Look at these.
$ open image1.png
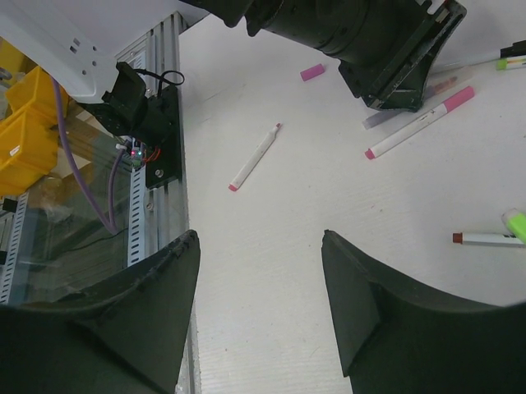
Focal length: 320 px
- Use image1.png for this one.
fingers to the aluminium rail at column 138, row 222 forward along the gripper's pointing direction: 21.8 centimeters
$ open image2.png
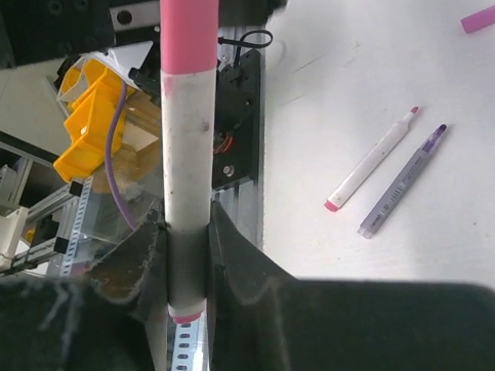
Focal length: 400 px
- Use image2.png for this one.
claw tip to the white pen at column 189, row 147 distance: 5.5 centimeters
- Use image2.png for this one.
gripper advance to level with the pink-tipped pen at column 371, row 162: 13.0 centimeters
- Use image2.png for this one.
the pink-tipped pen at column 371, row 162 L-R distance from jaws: Right 15.1 centimeters
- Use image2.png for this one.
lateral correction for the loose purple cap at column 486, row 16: Right
